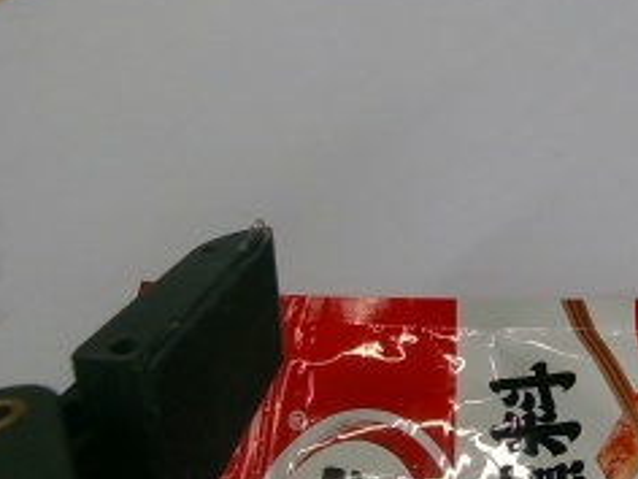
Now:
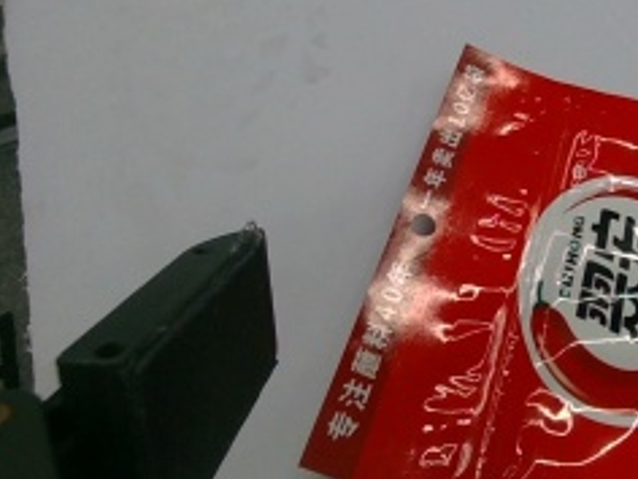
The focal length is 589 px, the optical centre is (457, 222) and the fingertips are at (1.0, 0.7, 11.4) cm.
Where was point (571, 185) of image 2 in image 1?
[287, 441]
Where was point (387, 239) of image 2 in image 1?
out of view
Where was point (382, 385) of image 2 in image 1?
out of view
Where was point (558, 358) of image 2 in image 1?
out of view
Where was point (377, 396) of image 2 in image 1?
out of view
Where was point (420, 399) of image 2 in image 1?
out of view
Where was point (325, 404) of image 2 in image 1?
out of view
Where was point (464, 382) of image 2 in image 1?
out of view
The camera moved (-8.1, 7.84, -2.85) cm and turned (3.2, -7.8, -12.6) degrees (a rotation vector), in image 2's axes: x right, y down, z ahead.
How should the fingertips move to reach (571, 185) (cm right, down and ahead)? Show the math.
Same point in image 1: (287, 441)
Lens distortion: small
Without the rotation = (287, 441) rotated by (-3.2, 7.8, 12.6) degrees = (322, 437)
Disparity in y = 437 - 185 = 252 px
Pixels from centre = 437 - 222 = 215 px
Depth = (focal length × move down - pixels from centre × move ahead) / disparity = (589 × 7.84 - 215 × (-2.85)) / 252 = (4617.76 - (-612.75)) / 252 = 5230.51 / 252 = 20.8 cm
Right of the camera = (x - centre x) × depth / focal length = (571 - 457) × 20.8 / 589 = 4.0 cm
Down from the camera = (y - centre y) × depth / focal length = (185 - 222) × 20.8 / 589 = -1.3 cm
From the fingertips = (right, down, depth) - fingertips = (4.0, -1.3, 20.8) - (1.0, 0.7, 11.4) = (3.0, -2.0, 9.4) cm
Between the fingers? no
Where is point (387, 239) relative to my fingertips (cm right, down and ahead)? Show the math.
Same point in image 1: out of view, so can't triangulate
Depth by eye ≈ 18.7 cm
Right of the camera = (x - centre x) × depth / focal length = (387 - 457) × 18.7 / 589 = -2.2 cm
Down from the camera = (y - centre y) × depth / focal length = (239 - 222) × 18.7 / 589 = 0.5 cm
From the fingertips = (right, down, depth) - fingertips = (-2.2, 0.5, 18.7) - (1.0, 0.7, 11.4) = (-3.2, -0.2, 7.3) cm
Between the fingers? no
